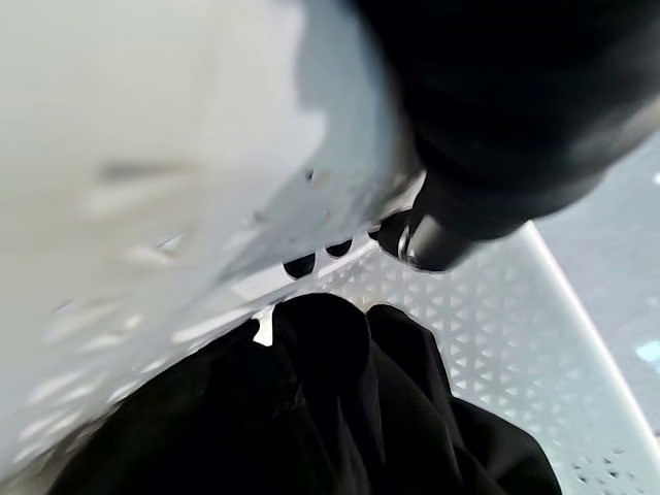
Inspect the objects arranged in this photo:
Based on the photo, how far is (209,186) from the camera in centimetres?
5.6

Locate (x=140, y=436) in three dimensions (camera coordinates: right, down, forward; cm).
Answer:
(-5.3, 4.6, 8.7)

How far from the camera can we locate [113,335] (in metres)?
0.106

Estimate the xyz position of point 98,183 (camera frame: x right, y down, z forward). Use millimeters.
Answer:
(-35, -12, 47)

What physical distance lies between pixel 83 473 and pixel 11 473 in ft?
0.083

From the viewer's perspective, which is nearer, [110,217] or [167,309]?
[110,217]

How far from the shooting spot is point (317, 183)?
73mm

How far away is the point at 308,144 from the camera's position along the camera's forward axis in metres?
0.063

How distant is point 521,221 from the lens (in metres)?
0.078

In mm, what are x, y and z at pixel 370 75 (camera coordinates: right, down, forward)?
(6, -35, 58)

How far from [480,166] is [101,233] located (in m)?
0.084

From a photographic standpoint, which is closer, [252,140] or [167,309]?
[252,140]

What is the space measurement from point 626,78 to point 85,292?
120 millimetres

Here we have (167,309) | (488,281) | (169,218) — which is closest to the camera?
(169,218)

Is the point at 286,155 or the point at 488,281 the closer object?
the point at 286,155

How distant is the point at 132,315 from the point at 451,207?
0.102 metres

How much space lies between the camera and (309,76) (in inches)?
2.03

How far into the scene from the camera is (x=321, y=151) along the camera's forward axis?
0.217ft

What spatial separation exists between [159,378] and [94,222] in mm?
50

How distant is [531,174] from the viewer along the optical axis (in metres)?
0.062

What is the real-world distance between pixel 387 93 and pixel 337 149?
1.4cm

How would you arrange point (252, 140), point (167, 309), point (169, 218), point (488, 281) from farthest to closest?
point (488, 281), point (167, 309), point (169, 218), point (252, 140)

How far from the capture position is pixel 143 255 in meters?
0.087
